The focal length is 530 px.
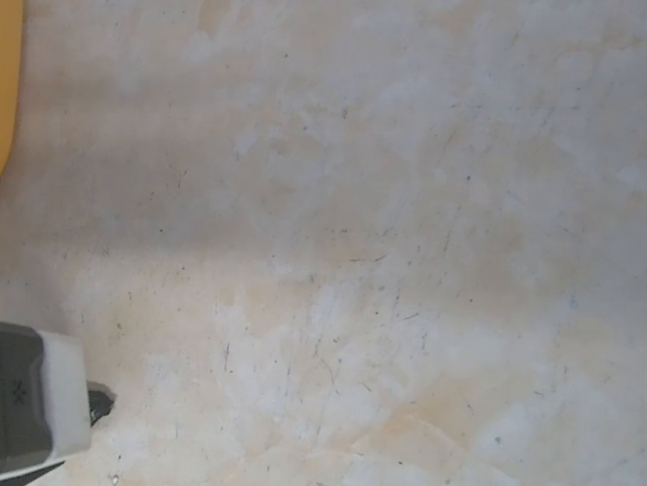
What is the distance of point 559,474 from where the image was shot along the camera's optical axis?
0.765 ft

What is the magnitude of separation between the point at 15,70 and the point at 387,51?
0.604 feet

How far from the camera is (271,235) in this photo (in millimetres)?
247

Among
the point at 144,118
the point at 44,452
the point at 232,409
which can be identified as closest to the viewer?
the point at 44,452

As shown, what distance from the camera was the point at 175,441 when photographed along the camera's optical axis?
23.1 cm

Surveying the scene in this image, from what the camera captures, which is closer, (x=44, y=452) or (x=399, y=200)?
(x=44, y=452)

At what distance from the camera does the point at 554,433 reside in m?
0.235

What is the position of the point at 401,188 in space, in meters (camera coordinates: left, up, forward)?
(-0.030, 0.021, 0.250)

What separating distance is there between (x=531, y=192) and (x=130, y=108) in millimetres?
183

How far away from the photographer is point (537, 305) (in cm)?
24.3

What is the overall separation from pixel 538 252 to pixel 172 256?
0.505ft

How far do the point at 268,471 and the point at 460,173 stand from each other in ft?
0.476

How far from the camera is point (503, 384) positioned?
0.781ft

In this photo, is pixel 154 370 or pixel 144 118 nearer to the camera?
pixel 154 370

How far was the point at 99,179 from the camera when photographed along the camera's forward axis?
0.822ft

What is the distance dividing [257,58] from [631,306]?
0.181 meters

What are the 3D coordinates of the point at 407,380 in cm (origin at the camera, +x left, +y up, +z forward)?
(-3.2, -5.4, 23.7)

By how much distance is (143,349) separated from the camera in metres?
0.237

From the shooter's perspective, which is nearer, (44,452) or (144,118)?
(44,452)

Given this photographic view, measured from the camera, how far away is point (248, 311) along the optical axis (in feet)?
0.790

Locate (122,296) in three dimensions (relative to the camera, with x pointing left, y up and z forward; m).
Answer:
(0.097, -0.024, 0.241)

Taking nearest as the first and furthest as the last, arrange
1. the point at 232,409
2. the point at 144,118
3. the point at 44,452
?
the point at 44,452, the point at 232,409, the point at 144,118

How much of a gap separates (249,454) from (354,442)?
0.149 feet
